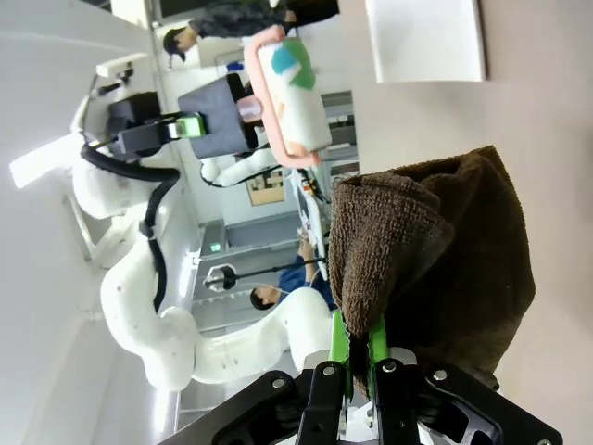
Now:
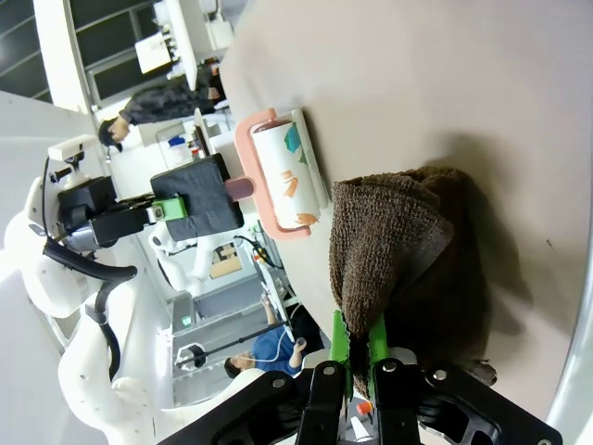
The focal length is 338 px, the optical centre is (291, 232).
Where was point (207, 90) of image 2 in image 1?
[284, 12]
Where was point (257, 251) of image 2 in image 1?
[307, 182]
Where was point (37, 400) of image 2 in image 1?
[54, 301]
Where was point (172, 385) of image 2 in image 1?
[191, 307]
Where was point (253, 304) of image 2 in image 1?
[286, 240]
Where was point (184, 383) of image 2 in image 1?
[203, 308]
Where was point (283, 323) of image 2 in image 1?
[319, 259]
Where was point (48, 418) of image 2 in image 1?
[61, 322]
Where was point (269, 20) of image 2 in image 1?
out of view
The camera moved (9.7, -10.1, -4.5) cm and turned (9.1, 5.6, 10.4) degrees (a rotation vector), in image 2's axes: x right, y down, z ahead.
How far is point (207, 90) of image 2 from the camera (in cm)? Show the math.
In image 1: (284, 12)
Lens distortion: too large to triangulate
Depth by eye ≈ 193.9 cm
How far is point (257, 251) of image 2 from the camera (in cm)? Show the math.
In image 1: (307, 182)
Lens distortion: small
Corrected for the turn = (307, 182) rotated by (-9.1, -5.6, -10.4) degrees = (270, 237)
Parallax in y = 237 - 251 = -14 px
Pixels from centre = 237 - 232 = 5 px
Depth = (focal length * move down - pixels from centre * move ahead) / parallax = (338 * (-10.1) - 5 * (-4.5)) / (-14) = (-3413.8 - (-22.5)) / (-14) = -3391.3 / (-14) = 242.2 cm
